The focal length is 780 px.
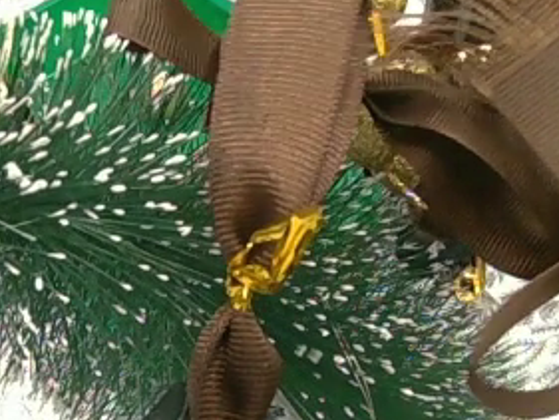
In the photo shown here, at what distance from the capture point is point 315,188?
11.2 cm

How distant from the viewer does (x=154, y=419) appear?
0.12 m

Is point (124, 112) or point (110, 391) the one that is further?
point (110, 391)

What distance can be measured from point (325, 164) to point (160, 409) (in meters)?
0.05

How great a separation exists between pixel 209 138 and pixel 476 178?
0.180 ft

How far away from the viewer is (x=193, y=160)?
0.395 feet

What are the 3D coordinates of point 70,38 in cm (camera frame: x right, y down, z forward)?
(-3.1, -2.5, 11.6)

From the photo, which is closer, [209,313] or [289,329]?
[209,313]

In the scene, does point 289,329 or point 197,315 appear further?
point 289,329

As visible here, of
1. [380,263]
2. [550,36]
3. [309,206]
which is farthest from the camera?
[380,263]

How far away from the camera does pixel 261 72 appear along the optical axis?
0.12m

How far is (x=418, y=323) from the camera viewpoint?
0.17 metres

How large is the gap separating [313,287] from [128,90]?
5.5cm

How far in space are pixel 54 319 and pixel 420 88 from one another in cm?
7.4

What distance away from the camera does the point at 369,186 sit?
0.515 feet

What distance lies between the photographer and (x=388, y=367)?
0.543 feet

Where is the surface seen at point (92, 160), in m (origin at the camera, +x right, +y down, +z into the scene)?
(-0.027, -0.007, 0.112)

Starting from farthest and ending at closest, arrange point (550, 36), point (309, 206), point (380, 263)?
point (380, 263), point (550, 36), point (309, 206)

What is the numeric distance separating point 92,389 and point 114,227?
0.04m

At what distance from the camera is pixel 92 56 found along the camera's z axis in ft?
0.38

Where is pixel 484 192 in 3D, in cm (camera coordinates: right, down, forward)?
(3.7, -0.3, 14.6)

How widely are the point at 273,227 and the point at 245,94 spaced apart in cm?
2.0

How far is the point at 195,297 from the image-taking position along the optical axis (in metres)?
0.13
